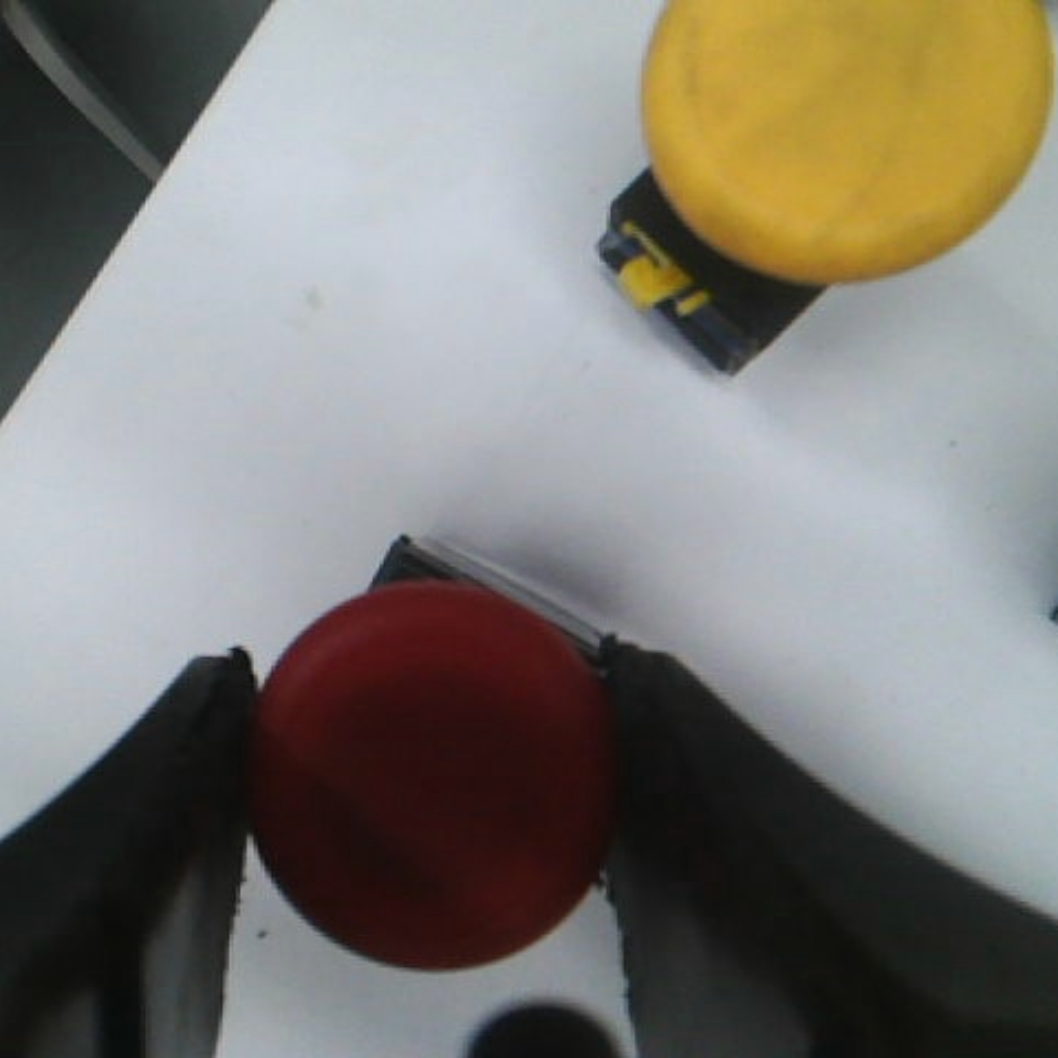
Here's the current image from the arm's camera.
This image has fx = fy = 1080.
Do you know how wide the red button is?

3.7 centimetres.

